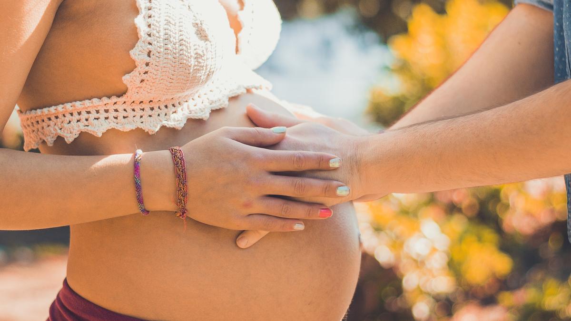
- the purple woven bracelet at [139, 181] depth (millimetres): 688
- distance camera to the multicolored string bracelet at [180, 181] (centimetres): 69.2
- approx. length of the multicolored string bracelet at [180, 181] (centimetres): 7.5
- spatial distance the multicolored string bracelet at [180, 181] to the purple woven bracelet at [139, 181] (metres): 0.038
